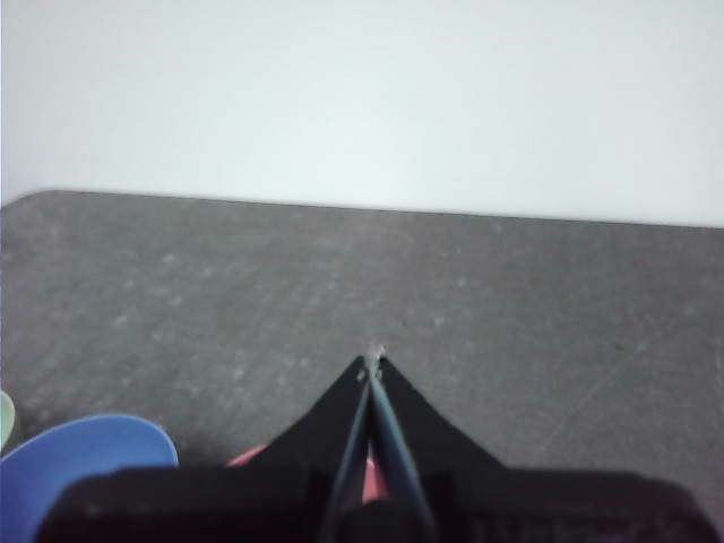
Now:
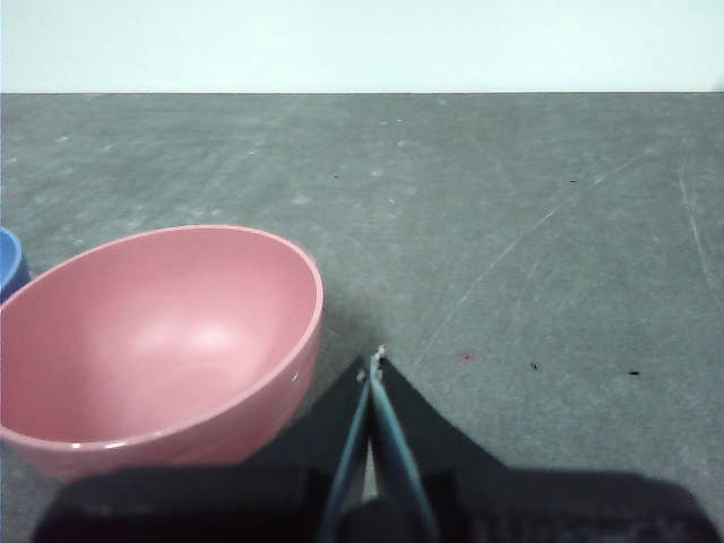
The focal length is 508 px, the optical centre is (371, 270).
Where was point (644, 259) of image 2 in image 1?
[675, 455]
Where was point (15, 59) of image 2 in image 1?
[121, 165]
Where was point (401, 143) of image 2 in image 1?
[460, 282]
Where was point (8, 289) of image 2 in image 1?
hidden
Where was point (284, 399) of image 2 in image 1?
out of view
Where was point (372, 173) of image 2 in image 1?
[436, 321]
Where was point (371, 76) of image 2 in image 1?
[434, 197]
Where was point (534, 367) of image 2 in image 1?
out of view
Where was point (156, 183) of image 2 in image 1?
[252, 322]
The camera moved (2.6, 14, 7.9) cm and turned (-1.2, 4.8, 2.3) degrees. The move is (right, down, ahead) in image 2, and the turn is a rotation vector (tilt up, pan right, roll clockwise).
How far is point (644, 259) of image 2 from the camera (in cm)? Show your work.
In image 1: (675, 455)
Lens distortion: small
Corrected for the turn = (675, 455) rotated by (1.2, -4.8, -2.3) degrees = (624, 424)
Disparity in y = 424 − 259 = 165 px
Pixels from centre = 424 − 270 = 154 px
Depth = (focal length × move down − pixels from centre × move ahead) ÷ disparity = (508 × 14 − 154 × 7.9) ÷ 165 = (7112 − 1216.6) ÷ 165 = 5895.4 ÷ 165 = 35.7 cm
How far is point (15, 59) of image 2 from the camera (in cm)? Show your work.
In image 1: (121, 165)
Lens distortion: small
Corrected for the turn = (121, 165) rotated by (1.2, -4.8, -2.3) degrees = (60, 160)
Disparity in y = 160 − 59 = 101 px
Pixels from centre = 160 − 270 = -110 px
Depth = (focal length × move down − pixels from centre × move ahead) ÷ disparity = (508 × 14 − (-110) × 7.9) ÷ 101 = (7112 − (-869)) ÷ 101 = 7981 ÷ 101 = 79.0 cm
